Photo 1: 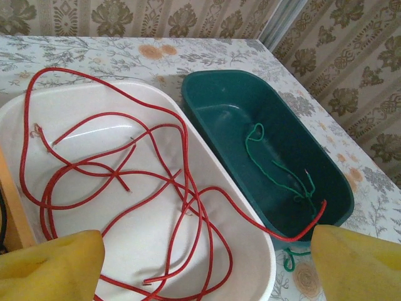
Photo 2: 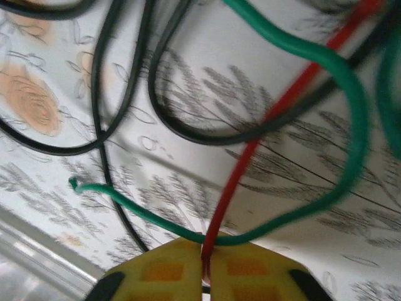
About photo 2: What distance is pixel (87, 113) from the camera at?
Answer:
roughly 93 millimeters
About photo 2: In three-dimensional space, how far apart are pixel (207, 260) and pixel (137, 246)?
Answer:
roughly 72 millimeters
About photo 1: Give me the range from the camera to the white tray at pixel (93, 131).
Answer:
roughly 274 millimeters
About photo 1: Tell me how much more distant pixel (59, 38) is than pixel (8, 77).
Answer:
roughly 71 millimeters
